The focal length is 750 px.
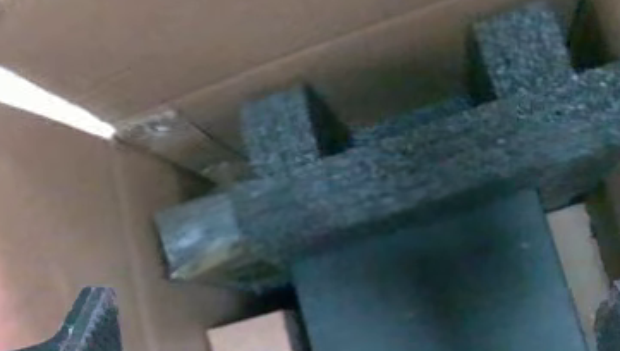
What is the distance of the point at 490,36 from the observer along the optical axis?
1.121ft

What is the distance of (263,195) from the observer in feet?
1.115

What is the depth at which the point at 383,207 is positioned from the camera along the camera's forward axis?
33.3cm

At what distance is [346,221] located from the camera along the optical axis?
0.336 m

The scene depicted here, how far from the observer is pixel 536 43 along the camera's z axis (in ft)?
1.103

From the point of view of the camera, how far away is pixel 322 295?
0.393 meters

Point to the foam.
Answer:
(407, 166)
